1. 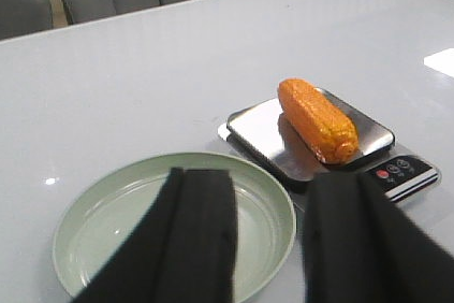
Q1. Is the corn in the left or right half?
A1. right

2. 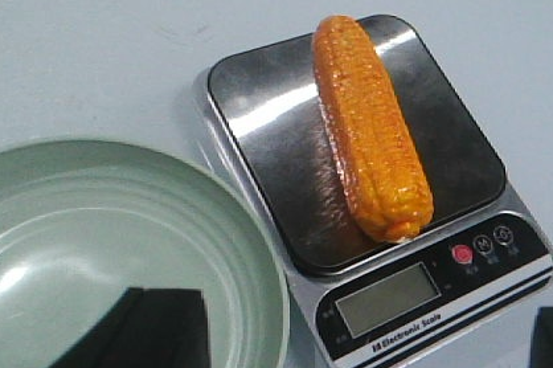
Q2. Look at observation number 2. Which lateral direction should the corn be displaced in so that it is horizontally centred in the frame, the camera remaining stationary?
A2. left

